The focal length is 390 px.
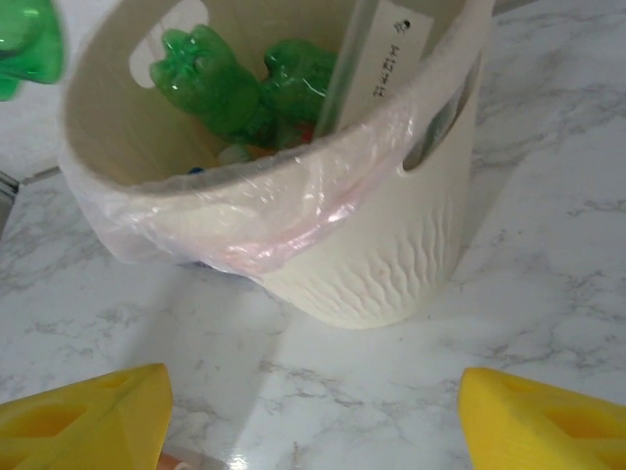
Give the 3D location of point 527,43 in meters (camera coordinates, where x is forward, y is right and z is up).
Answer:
(0.517, 0.291, 0.264)

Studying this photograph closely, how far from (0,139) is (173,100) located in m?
0.668

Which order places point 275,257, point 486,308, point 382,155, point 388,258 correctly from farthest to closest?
point 486,308 → point 388,258 → point 275,257 → point 382,155

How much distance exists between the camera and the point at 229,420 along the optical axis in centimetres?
42.0

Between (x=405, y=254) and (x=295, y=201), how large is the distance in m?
0.130

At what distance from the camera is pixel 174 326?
0.501 metres

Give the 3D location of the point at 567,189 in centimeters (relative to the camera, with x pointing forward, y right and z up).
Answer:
(41.0, 27.4, 5.2)

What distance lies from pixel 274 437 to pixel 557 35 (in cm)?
60.8

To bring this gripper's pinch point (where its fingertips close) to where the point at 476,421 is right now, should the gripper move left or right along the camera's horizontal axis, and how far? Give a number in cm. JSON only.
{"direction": "right", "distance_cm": 3.6}

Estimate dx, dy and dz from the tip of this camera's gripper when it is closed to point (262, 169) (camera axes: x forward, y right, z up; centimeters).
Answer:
(6.2, -2.1, 6.4)

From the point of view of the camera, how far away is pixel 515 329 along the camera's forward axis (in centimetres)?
36.6

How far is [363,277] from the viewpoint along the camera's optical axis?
27.3 cm

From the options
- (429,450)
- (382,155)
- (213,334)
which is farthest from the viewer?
(213,334)

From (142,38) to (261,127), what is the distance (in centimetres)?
11.2

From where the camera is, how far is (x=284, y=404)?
0.407 meters

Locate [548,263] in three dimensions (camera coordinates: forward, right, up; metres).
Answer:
(0.383, 0.236, -0.026)

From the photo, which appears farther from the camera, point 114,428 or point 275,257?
point 275,257

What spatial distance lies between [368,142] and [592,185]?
372 mm

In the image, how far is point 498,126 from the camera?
0.474m

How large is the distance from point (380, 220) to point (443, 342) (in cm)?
22.3

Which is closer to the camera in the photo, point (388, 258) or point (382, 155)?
point (382, 155)

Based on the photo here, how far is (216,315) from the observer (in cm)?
48.7

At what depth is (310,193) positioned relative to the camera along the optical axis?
163 millimetres

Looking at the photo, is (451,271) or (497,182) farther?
(497,182)

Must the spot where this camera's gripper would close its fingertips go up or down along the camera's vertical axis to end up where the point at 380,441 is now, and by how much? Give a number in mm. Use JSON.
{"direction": "down", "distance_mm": 156}

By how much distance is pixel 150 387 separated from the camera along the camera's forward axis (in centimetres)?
8.2

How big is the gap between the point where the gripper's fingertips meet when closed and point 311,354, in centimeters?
34.2
